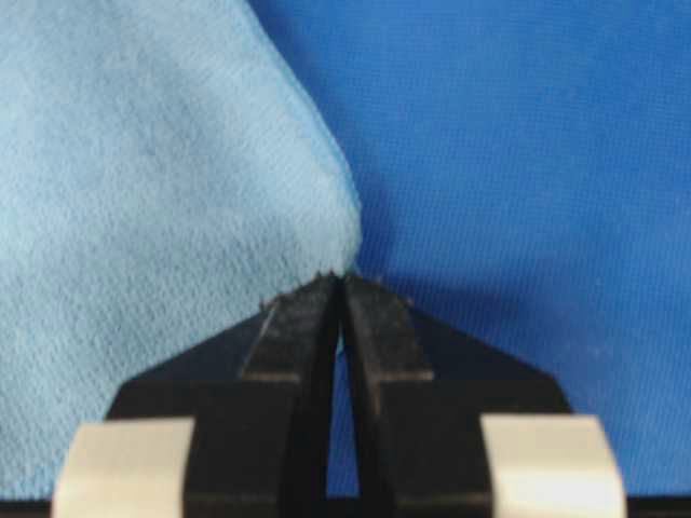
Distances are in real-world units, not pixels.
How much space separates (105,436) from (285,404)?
0.021 m

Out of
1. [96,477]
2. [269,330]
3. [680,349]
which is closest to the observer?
[96,477]

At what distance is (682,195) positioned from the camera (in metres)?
0.176

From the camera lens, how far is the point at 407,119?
18.3 centimetres

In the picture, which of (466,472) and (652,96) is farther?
(652,96)

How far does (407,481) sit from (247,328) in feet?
0.151

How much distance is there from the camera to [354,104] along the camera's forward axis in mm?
184

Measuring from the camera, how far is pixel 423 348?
0.101 metres

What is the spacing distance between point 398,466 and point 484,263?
0.343 feet

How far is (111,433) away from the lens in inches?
2.99

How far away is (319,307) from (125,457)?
0.185ft

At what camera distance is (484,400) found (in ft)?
0.267

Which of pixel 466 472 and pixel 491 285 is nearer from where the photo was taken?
pixel 466 472

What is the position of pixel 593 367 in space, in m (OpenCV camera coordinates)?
(0.061, 0.024, 0.170)

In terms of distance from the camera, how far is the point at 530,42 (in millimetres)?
186

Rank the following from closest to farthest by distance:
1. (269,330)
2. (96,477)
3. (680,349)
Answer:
(96,477)
(269,330)
(680,349)

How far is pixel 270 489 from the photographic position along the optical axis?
7.6 cm

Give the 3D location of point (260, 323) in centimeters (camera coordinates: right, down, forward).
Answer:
(-1.3, 0.9, 11.7)

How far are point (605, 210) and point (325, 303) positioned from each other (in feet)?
0.282

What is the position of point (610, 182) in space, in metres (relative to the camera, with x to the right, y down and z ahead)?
(0.068, -0.022, 0.178)

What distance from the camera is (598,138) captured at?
180 millimetres

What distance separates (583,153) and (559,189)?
12 mm
